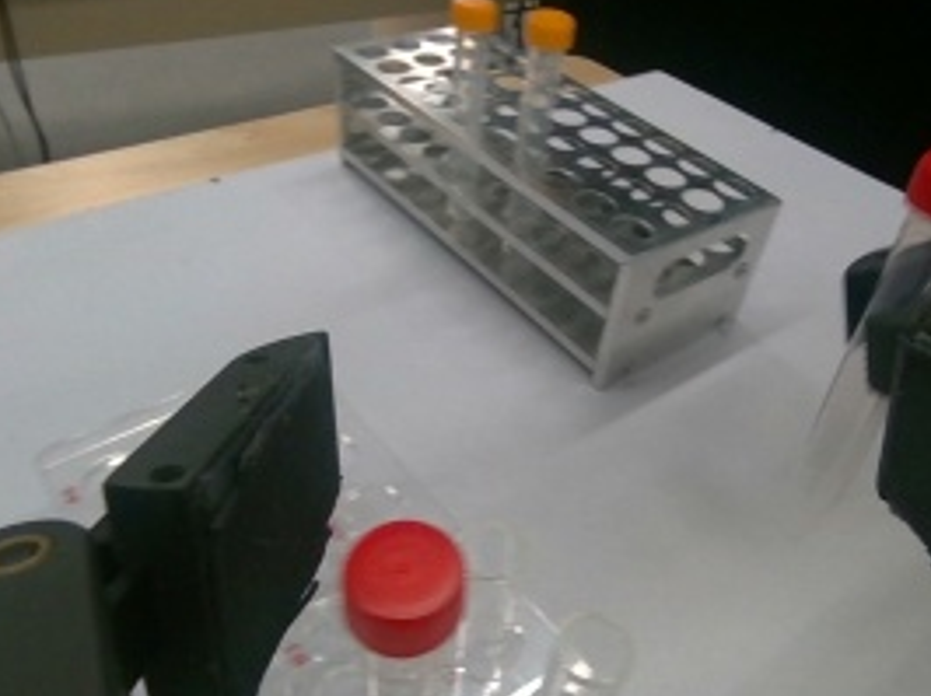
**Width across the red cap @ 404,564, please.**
~19 mm

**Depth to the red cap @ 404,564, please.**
~126 mm

